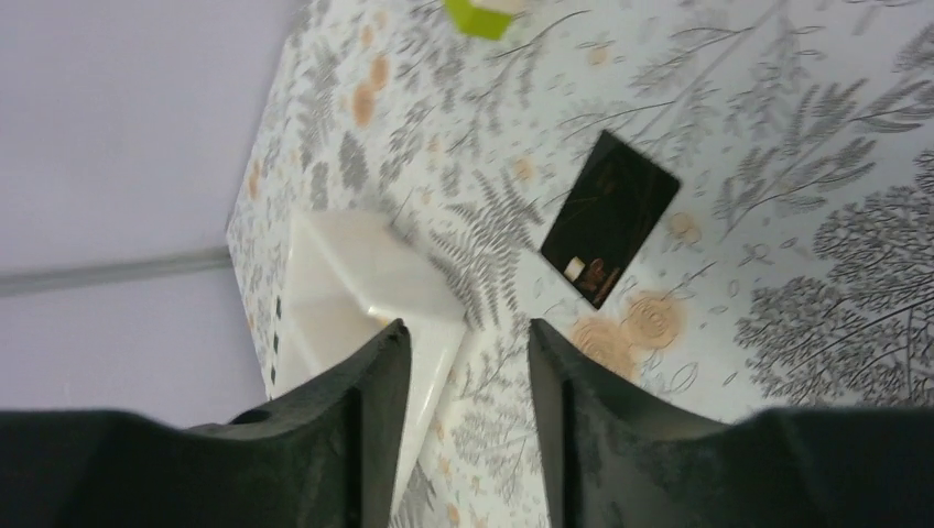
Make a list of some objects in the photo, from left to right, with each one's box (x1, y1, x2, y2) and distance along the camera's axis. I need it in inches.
1. white box: [272, 211, 466, 512]; 13.0 in
2. black card: [541, 131, 681, 309]; 9.6 in

